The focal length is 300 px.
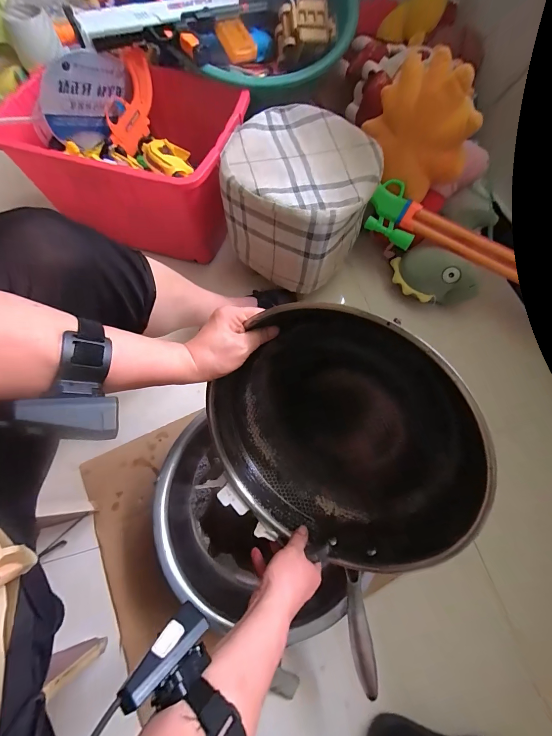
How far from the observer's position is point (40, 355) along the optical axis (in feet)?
0.770

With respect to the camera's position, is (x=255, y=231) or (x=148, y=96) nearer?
(x=255, y=231)

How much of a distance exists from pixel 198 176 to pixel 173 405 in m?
0.455

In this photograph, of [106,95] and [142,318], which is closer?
[142,318]

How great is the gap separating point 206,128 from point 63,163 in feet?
1.041

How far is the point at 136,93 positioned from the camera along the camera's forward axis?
2.173 feet

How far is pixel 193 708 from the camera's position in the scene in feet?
0.699

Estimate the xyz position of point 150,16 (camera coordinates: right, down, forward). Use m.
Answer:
(-0.238, -0.664, 0.572)

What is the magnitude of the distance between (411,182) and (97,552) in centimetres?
100.3

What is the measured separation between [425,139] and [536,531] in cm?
87.7

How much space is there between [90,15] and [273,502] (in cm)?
91.9

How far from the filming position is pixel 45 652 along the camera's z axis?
0.256 m

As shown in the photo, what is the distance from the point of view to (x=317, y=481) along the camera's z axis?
1.516 feet

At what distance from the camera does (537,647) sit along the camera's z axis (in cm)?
56.8

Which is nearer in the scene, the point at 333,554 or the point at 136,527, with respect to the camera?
the point at 333,554

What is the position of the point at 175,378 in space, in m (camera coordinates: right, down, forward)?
(-0.106, 0.011, 0.321)

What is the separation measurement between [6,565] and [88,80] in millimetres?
853

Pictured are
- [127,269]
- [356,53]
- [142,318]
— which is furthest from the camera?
[356,53]

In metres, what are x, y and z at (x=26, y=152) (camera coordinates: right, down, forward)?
(-0.475, -0.412, 0.578)

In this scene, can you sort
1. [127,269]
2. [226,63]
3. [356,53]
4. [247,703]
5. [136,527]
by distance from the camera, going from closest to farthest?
1. [247,703]
2. [127,269]
3. [136,527]
4. [226,63]
5. [356,53]

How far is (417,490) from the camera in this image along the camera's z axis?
0.368 meters

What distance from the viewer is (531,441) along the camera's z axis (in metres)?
0.716

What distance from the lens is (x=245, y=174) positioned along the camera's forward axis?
52.8 cm
